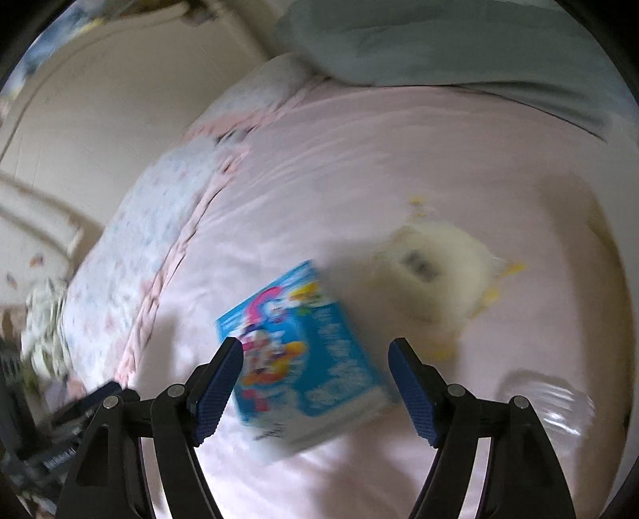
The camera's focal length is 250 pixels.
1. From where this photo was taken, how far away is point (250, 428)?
Somewhere near 11.5 cm.
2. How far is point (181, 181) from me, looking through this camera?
Roughly 40.4 cm from the viewpoint.
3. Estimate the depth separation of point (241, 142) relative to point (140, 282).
Roughly 14.9 cm.
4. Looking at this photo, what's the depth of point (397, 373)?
Roughly 9.6 cm from the viewpoint.
